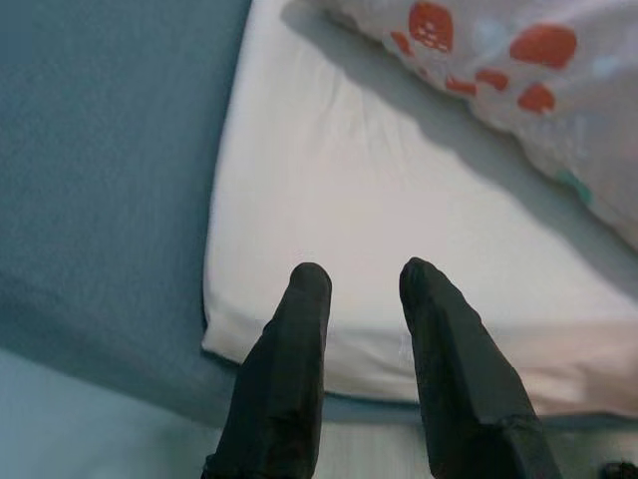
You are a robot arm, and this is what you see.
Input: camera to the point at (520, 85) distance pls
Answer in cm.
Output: 27.9 cm.
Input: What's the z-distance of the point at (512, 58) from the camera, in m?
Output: 0.269 m.
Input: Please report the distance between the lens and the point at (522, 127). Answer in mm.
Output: 304 mm.
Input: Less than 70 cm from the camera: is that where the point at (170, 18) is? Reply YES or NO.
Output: YES.
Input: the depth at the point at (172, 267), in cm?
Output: 27.5 cm.
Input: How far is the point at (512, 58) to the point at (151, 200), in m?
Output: 0.256 m.
